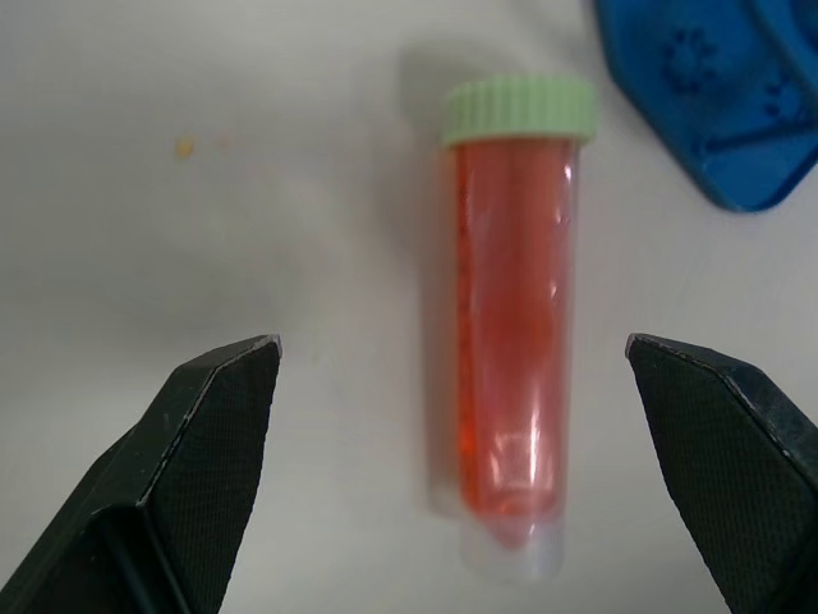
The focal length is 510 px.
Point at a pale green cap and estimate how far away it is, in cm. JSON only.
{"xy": [527, 105], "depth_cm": 11.2}
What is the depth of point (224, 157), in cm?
12.4
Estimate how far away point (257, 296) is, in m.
0.130
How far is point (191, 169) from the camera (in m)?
0.122
